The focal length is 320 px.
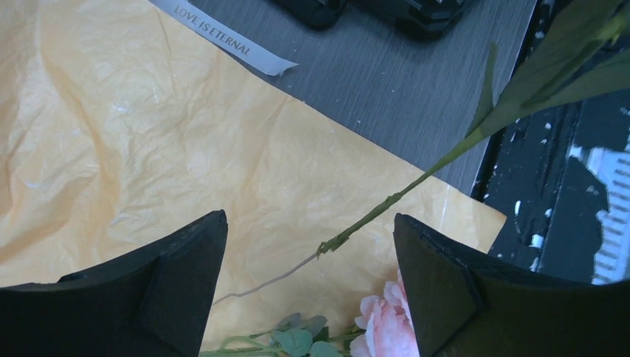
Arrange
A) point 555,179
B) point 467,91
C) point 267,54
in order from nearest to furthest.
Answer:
point 555,179
point 467,91
point 267,54

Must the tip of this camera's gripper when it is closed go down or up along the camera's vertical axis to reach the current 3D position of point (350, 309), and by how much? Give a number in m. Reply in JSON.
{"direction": "down", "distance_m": 0.103}

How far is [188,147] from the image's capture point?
0.332m

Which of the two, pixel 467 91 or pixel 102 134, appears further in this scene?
pixel 467 91

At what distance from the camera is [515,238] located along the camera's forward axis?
295mm

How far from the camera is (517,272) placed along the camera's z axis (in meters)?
0.081

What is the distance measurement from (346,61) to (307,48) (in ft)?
0.157

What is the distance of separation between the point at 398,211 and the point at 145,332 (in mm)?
269

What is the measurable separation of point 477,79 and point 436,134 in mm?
75

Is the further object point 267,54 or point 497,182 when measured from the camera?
point 267,54

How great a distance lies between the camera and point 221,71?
335mm

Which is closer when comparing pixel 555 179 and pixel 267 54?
pixel 555 179

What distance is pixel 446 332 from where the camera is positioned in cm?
9.3

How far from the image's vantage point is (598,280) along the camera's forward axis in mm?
279

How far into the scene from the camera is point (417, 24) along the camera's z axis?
32.0 centimetres

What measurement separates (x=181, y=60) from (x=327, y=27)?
0.163 m

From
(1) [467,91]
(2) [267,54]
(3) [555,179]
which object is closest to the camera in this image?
(3) [555,179]

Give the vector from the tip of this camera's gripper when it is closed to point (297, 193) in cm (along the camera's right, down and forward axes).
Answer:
(-1.4, -0.4, 17.6)

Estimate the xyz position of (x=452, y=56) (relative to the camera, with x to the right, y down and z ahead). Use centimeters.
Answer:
(14.8, -13.2, 34.2)

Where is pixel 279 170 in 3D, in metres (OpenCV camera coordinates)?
(-0.036, -0.009, 0.331)

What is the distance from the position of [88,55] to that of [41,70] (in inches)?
1.78

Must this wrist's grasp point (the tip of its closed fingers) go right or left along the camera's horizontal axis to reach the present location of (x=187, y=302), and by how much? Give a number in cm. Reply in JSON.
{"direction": "left", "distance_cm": 3.9}

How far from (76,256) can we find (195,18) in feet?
0.987

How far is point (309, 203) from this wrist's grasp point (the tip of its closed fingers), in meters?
0.173

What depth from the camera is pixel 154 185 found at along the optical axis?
0.320 meters

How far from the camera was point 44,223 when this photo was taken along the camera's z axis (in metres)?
0.324

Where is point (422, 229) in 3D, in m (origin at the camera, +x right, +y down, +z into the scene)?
(0.040, 0.019, 0.118)
